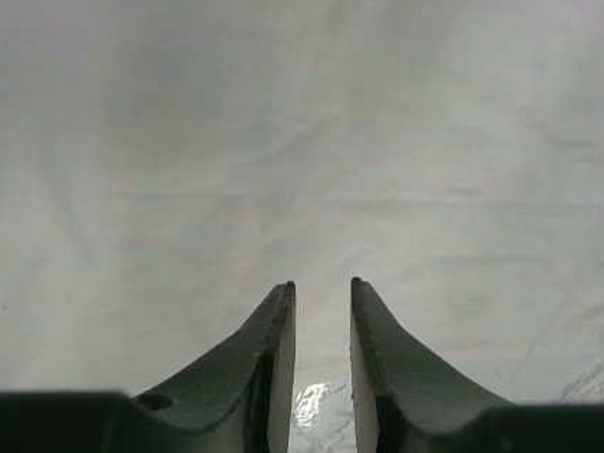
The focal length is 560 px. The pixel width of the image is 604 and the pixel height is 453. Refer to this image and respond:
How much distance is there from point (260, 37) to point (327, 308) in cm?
11.9

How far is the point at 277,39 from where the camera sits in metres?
0.163

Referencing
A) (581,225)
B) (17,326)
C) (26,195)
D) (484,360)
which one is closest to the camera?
(26,195)

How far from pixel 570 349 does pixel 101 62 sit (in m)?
0.291

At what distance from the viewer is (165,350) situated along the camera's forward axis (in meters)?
0.223

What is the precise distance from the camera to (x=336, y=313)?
0.787ft

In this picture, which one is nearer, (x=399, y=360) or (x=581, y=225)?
(x=399, y=360)

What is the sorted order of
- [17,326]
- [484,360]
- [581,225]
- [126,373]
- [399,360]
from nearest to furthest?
1. [399,360]
2. [17,326]
3. [126,373]
4. [581,225]
5. [484,360]

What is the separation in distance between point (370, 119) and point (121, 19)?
0.272 feet

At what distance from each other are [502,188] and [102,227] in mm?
152

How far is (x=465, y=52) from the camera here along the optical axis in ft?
0.600

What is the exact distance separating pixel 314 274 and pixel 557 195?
11.1 centimetres

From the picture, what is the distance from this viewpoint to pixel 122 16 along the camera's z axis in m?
0.148

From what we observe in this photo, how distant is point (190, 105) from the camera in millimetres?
167

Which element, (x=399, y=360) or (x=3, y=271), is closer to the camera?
(x=399, y=360)

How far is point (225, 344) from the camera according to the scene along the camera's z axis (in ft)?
0.330

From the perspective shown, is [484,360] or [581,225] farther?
[484,360]

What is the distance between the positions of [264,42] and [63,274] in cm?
10.0

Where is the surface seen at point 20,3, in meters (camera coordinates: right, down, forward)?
(-0.069, -0.055, 0.139)

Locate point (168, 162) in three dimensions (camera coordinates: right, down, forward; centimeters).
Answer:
(-4.1, -2.0, 17.6)

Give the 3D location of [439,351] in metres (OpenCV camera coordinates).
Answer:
(0.069, 0.063, 0.280)

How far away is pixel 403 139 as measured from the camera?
197mm

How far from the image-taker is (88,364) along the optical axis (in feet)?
0.707
